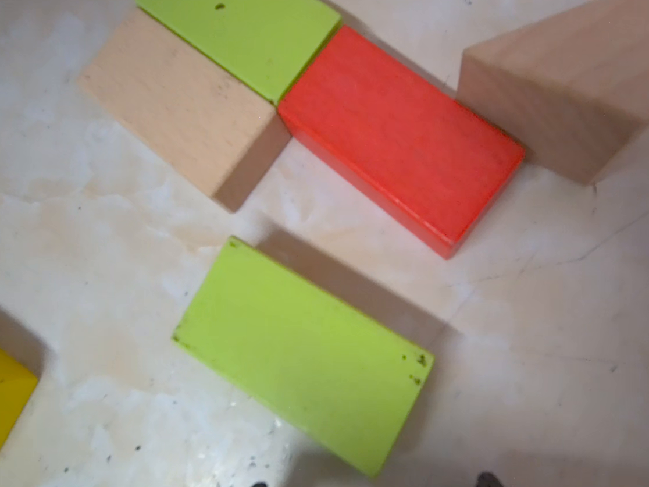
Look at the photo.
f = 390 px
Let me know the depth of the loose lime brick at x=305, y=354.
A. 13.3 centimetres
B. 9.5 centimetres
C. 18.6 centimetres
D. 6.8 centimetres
B.
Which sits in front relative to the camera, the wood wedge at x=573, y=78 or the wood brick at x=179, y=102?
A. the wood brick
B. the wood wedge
B.
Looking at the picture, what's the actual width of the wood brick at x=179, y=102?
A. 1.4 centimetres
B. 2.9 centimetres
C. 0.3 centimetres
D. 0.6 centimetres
B.
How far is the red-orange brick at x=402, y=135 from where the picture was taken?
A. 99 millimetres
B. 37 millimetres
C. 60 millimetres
A.
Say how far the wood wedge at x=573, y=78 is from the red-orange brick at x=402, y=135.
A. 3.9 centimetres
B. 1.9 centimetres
A.
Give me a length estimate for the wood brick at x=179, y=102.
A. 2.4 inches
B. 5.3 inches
A.
